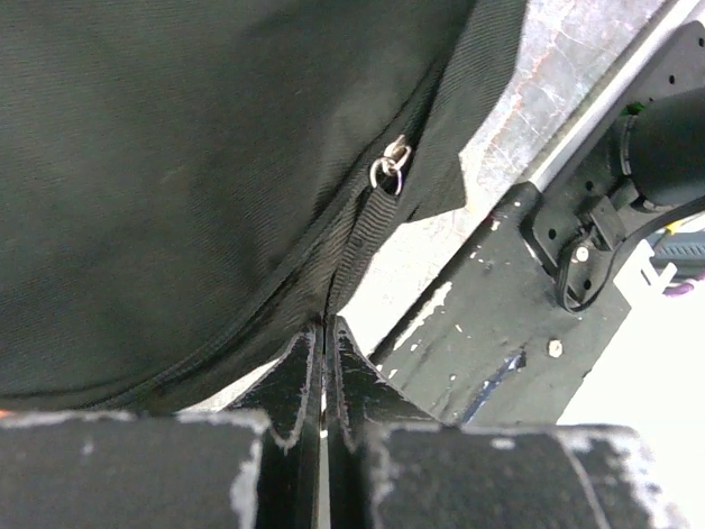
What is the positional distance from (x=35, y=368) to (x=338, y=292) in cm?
11.8

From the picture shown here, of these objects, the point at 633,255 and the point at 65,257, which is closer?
the point at 65,257

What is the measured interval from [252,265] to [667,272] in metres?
0.285

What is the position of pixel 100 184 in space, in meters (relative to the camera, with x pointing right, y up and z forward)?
(-0.087, 0.028, 0.163)

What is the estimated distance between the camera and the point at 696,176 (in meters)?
0.256

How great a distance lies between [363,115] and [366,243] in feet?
0.182

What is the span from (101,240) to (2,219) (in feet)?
0.097

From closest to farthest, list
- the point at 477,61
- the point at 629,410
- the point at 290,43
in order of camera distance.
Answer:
1. the point at 290,43
2. the point at 477,61
3. the point at 629,410

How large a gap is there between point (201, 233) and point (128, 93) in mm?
55

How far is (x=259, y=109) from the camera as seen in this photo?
7.42 inches

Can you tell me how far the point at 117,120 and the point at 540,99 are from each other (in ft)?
0.732

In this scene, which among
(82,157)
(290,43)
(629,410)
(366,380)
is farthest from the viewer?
(629,410)

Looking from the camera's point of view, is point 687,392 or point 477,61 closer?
point 477,61

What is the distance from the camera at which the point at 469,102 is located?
0.235 m

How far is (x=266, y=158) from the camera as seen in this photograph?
0.191 m

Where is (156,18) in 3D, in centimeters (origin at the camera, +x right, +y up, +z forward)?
(-6.8, 8.5, 16.5)

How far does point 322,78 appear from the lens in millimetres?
198

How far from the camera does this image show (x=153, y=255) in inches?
6.90

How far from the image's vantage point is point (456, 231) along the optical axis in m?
0.255

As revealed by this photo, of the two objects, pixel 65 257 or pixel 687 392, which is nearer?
pixel 65 257

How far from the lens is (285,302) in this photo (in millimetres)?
201

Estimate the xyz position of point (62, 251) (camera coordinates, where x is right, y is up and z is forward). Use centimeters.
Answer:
(-9.8, 0.5, 15.9)

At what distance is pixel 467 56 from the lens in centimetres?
22.5
